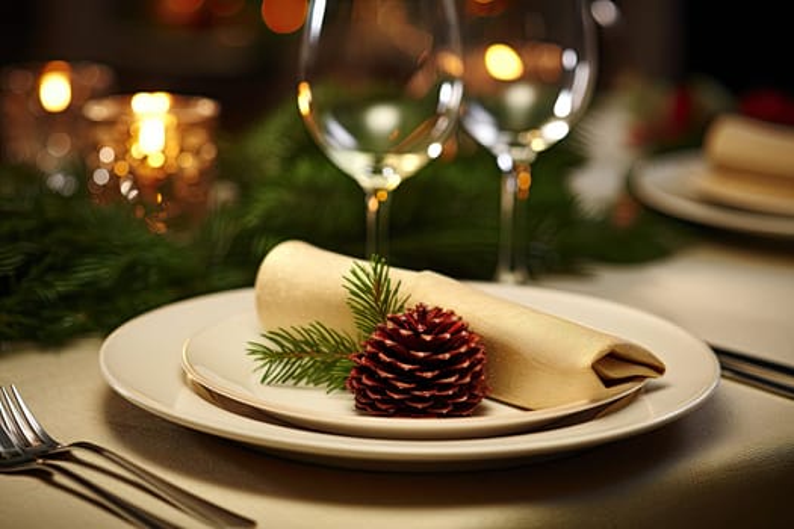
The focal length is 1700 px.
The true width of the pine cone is 6.0 centimetres.
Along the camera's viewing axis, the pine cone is 73.5 centimetres out.
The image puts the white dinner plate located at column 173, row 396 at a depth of 74.5 centimetres.
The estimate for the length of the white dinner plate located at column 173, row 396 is 27.0 centimetres.
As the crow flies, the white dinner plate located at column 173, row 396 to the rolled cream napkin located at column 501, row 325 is 15.1 centimetres.
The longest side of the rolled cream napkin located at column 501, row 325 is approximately 18.7 centimetres.
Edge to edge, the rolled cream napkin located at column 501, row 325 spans 4.8 centimetres.
